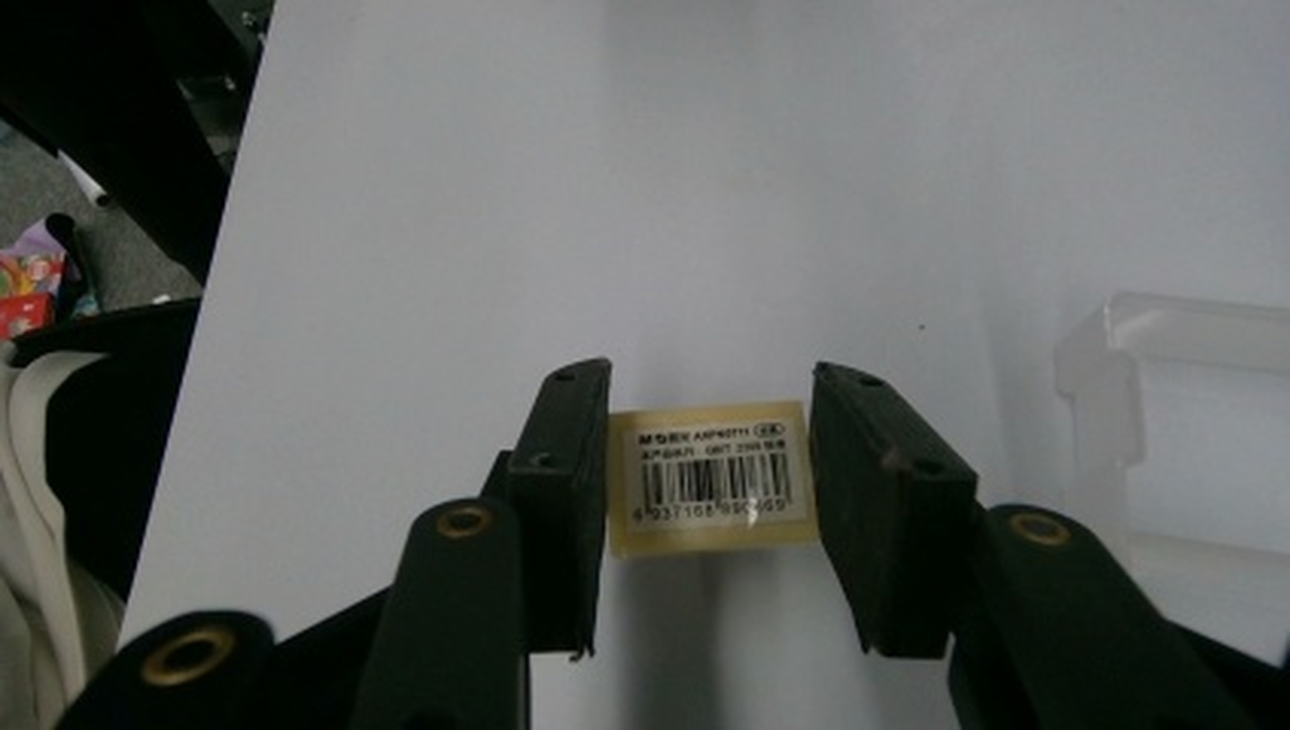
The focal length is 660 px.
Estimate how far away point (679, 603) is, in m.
0.120
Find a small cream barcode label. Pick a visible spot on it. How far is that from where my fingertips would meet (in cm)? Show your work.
Where the fingertips would meet: pixel (696, 403), depth ≈ 11.2 cm
Small cream barcode label: pixel (710, 469), depth ≈ 8.7 cm
Forward = object depth - fingertip depth = 8.7 - 11.2 = -2.5 cm
Right of the fingertips ≈ 0.0 cm
Down from the fingertips ≈ 0.7 cm
Total distance = sqrt(forward^2 + right^2 + down^2) = sqrt((-2.5)^2 + 0.0^2 + 0.7^2) = 2.6 cm
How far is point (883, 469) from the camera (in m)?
0.070
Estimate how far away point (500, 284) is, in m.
0.149
